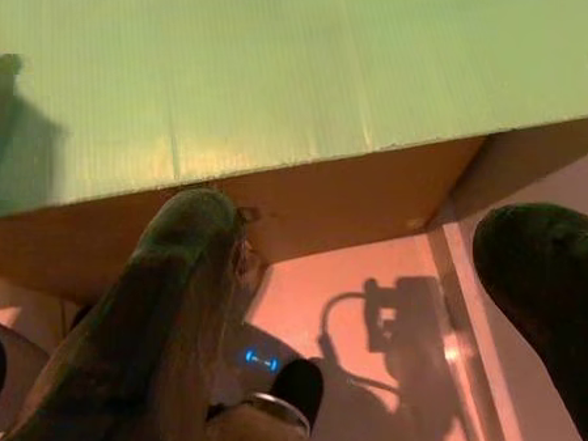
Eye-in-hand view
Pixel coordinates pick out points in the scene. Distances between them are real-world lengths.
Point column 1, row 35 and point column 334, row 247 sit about 453 millimeters from each other.
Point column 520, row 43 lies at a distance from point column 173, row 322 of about 242 millimeters.
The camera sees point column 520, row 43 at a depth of 248 millimeters.
